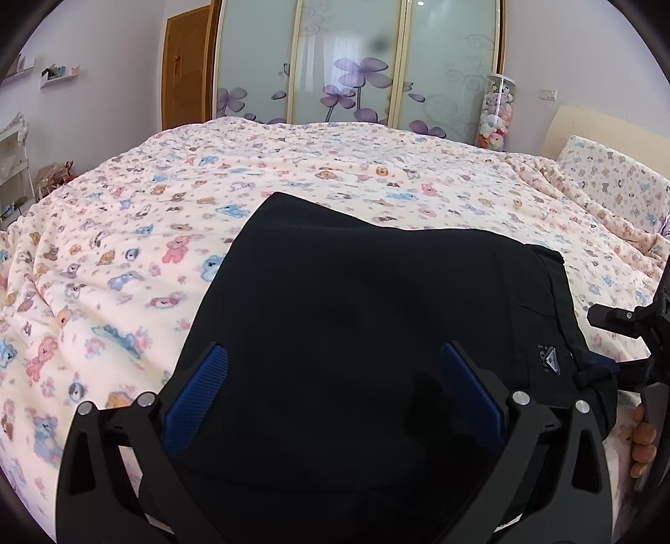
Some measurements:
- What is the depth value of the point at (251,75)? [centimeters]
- 161.3 centimeters.
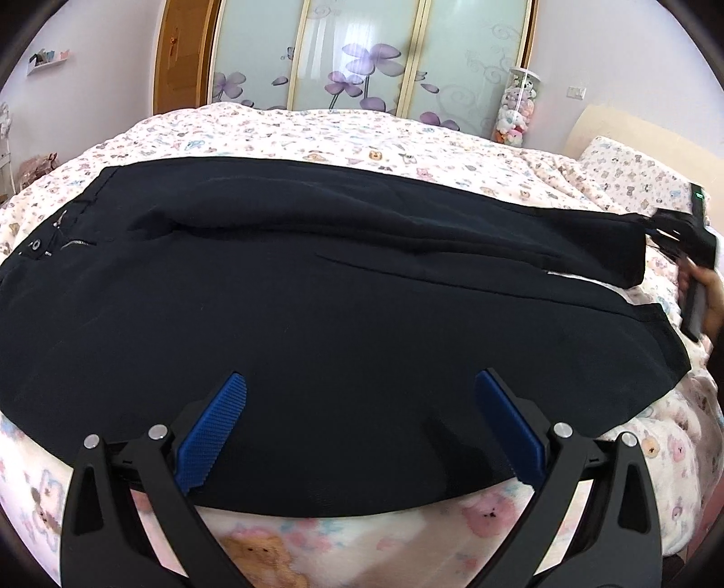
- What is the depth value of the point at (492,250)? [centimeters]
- 24.8 centimeters.
